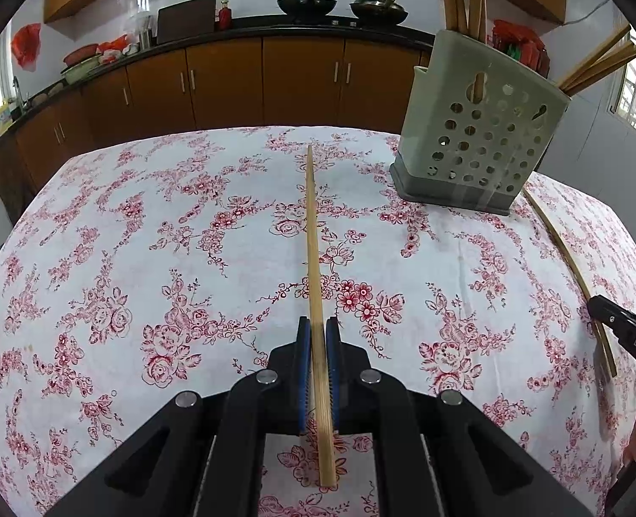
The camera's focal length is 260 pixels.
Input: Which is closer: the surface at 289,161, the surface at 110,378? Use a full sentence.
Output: Of the surface at 289,161 and the surface at 110,378, nearest the camera position is the surface at 110,378.
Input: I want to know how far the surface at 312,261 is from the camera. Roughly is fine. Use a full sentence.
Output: The distance between the lens and the surface at 312,261 is 149 millimetres.
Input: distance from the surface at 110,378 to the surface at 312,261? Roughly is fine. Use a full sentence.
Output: distance from the surface at 110,378 to the surface at 312,261 is roughly 137 millimetres
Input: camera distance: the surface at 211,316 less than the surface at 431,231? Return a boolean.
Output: True
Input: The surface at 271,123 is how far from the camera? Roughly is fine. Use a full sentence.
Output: In this image, the depth of the surface at 271,123 is roughly 1228 millimetres.
